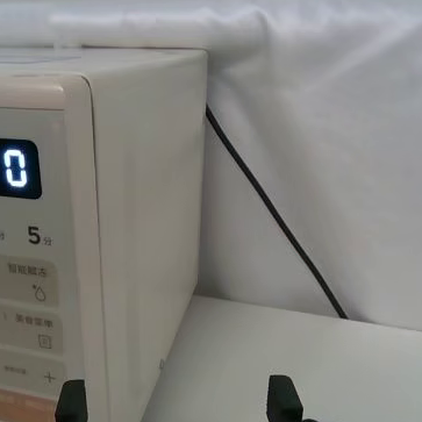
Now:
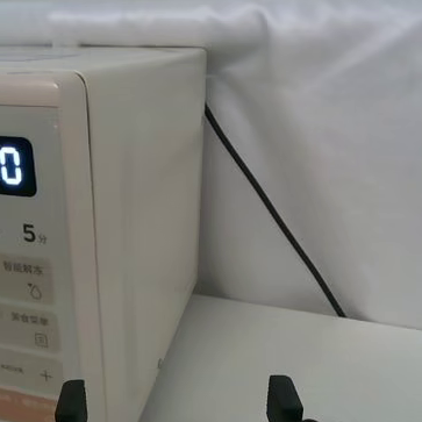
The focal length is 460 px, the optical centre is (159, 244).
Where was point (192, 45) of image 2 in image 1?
[193, 47]
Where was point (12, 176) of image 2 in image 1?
[17, 178]
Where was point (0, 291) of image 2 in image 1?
[4, 292]
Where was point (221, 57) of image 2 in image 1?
[222, 58]
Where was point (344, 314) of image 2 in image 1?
[346, 315]
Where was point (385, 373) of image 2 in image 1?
[386, 374]
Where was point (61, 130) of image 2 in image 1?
[66, 133]
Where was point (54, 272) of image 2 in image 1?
[58, 274]
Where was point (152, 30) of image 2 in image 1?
[154, 32]
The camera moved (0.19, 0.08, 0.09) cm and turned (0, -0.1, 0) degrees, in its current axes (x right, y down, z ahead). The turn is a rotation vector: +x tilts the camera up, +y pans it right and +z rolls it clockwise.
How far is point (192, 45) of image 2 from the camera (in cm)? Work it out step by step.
Match in image 1: (193, 47)
Lens distortion: small
Corrected for the turn = (193, 47) rotated by (0, 0.1, 0) degrees = (194, 47)
Shift in x = 194 - 192 = 2 px, too small to triangulate
Depth by eye ≈ 40.1 cm
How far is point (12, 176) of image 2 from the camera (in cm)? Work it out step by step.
Match in image 1: (17, 178)
Lens distortion: small
Corrected for the turn = (17, 178) rotated by (0, 0.1, 0) degrees = (18, 178)
Shift in x = 18 - 12 = 6 px, too small to triangulate
Depth by eye ≈ 18.0 cm
